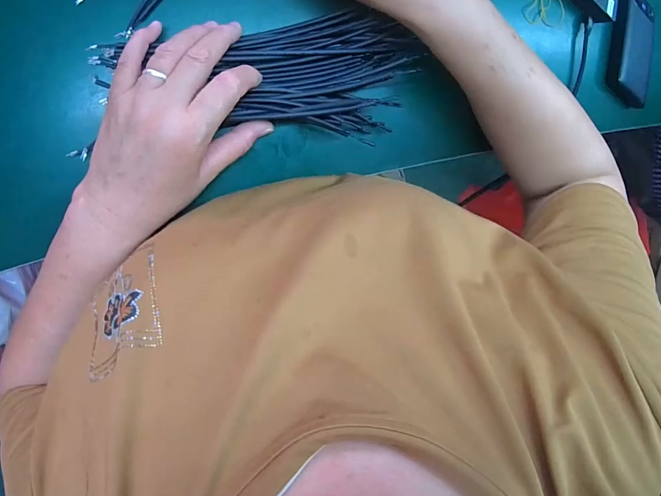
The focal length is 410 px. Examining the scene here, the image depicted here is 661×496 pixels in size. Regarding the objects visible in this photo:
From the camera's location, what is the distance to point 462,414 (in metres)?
0.157

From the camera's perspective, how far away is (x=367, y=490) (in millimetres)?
142

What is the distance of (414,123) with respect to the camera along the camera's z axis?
339 millimetres

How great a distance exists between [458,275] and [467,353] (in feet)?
0.172

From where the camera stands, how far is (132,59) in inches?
8.91

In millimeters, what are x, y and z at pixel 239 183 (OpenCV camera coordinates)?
(-68, -49, 297)

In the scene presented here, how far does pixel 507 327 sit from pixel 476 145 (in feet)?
0.754

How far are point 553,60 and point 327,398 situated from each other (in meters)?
0.397

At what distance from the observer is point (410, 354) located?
17.9cm

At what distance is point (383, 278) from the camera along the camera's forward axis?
20.6 cm

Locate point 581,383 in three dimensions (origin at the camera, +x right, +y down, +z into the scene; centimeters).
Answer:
(12.1, 6.3, 15.9)

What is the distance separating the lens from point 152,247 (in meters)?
0.238

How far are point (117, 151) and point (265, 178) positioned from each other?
117mm

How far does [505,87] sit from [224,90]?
0.195 metres

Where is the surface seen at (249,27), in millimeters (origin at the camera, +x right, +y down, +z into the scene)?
(-57, -165, 267)

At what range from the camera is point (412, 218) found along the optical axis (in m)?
0.230

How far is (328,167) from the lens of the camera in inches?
12.85
